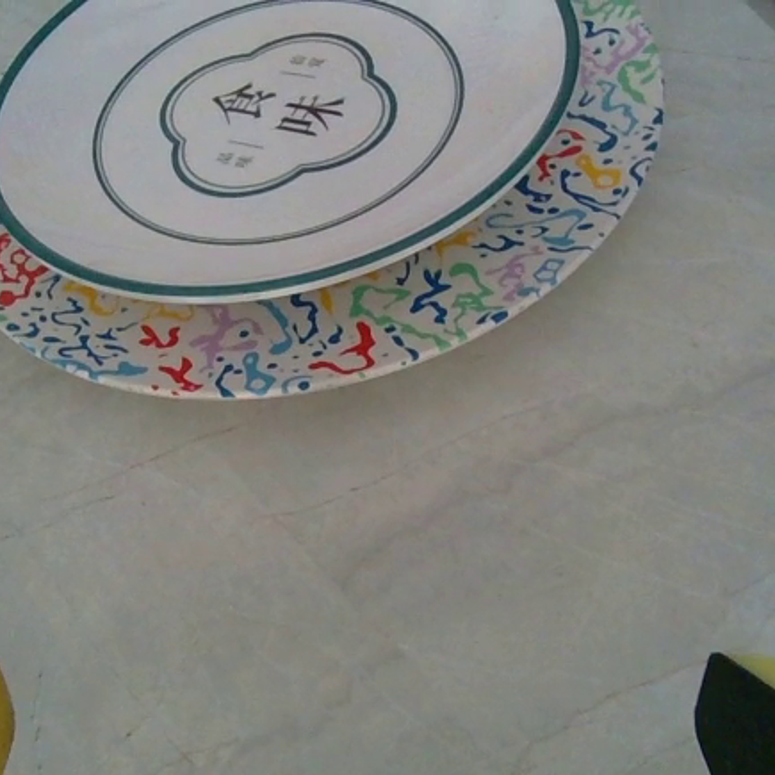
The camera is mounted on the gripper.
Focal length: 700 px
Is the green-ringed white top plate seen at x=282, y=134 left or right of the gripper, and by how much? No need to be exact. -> Left 2 cm
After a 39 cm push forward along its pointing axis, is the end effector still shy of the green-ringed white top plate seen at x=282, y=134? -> No
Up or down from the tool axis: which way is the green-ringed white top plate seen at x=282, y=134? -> Up
